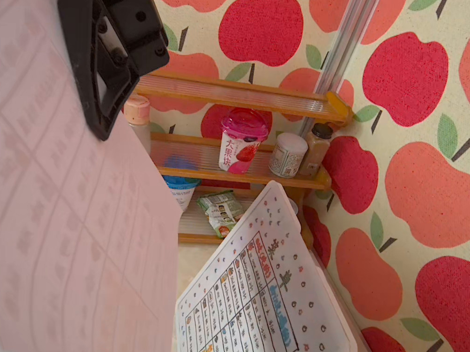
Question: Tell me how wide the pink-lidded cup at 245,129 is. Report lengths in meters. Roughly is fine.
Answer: 0.08 meters.

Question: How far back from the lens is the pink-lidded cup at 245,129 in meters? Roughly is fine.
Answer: 0.62 meters.

